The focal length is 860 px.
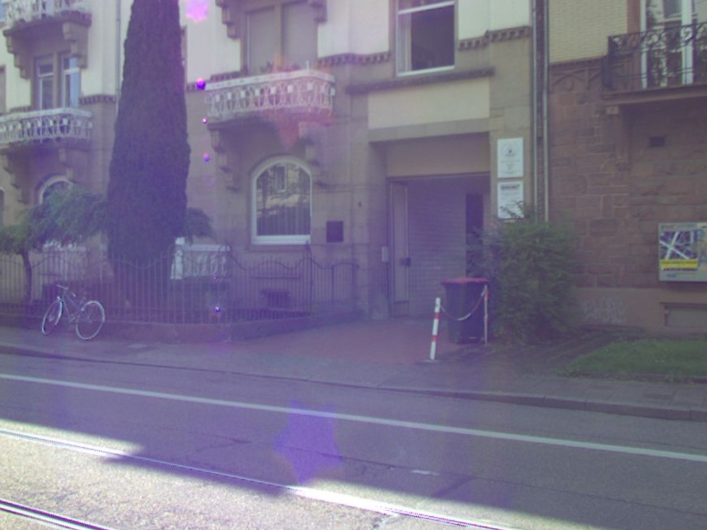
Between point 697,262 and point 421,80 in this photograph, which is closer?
point 697,262

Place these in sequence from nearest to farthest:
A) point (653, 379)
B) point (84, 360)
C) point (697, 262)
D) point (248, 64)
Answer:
point (653, 379), point (84, 360), point (697, 262), point (248, 64)

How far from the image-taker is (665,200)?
16751mm

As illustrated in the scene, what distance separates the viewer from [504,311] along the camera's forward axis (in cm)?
1481

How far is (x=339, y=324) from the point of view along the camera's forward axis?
1825cm

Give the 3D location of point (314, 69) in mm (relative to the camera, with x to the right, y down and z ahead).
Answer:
(-927, -4359, 19788)

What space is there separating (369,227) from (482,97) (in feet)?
11.8

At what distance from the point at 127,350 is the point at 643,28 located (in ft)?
36.6

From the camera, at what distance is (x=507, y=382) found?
37.0 feet

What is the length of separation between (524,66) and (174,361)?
921cm

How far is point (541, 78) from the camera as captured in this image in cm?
1782

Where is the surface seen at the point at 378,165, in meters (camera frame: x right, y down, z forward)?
(0.52, -2.18, 19.70)

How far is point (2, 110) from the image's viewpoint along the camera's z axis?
25895 millimetres

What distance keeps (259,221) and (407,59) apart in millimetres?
5104

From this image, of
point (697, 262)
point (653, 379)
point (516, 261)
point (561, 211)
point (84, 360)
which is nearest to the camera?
point (653, 379)

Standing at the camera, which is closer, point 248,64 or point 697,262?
point 697,262

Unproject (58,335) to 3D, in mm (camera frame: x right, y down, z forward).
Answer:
(-5568, 1317, 15703)

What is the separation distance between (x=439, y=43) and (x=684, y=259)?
9.65 metres

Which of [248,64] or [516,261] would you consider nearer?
[516,261]

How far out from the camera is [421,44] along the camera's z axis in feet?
73.4

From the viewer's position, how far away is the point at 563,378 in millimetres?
11459

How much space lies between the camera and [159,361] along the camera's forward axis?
13067 millimetres

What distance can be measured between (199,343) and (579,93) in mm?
8656
